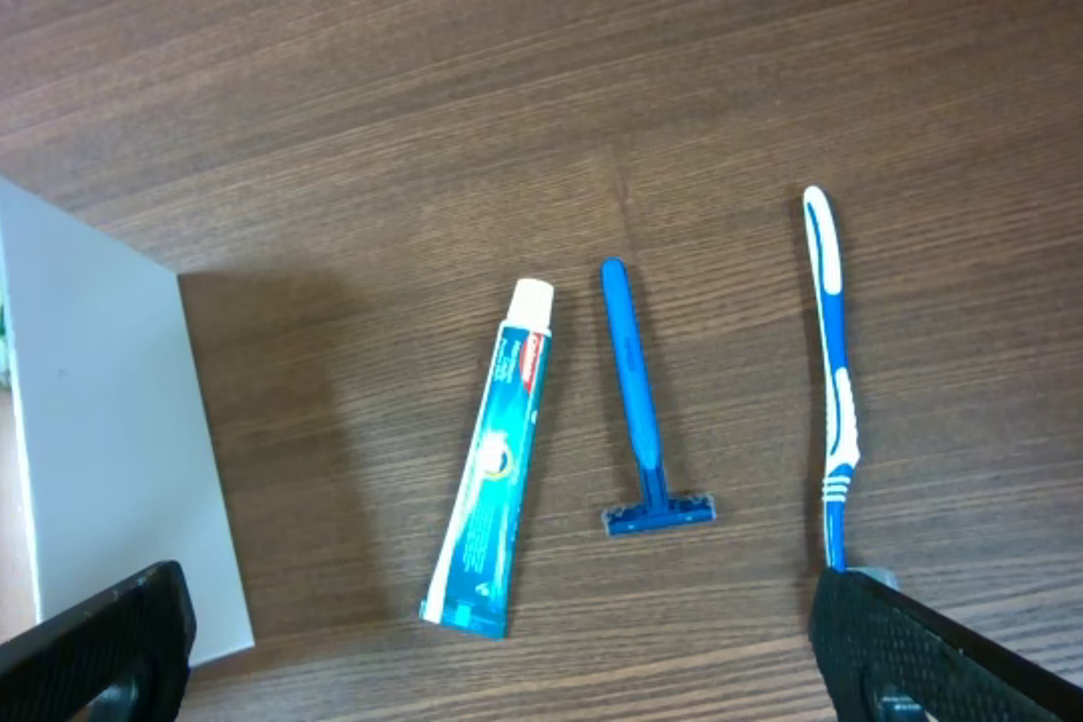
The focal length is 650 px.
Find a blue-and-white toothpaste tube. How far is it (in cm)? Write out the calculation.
Position in the image: (464, 604)
Edge pixels: (462, 628), (514, 291)
Size in the image = sqrt((514 - 462)^2 + (628 - 291)^2) = 341 px
Actual size ≈ 13.7 cm
Depth = focal length * actual size / size in the image = 650 * 13.7 / 341 = 26.1 cm
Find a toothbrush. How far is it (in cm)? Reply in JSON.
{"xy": [819, 223], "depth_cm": 26.6}
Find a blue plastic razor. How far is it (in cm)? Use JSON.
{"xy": [664, 512], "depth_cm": 24.7}
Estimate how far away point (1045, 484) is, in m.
0.239
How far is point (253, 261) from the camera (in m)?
0.321
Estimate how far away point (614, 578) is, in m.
0.257
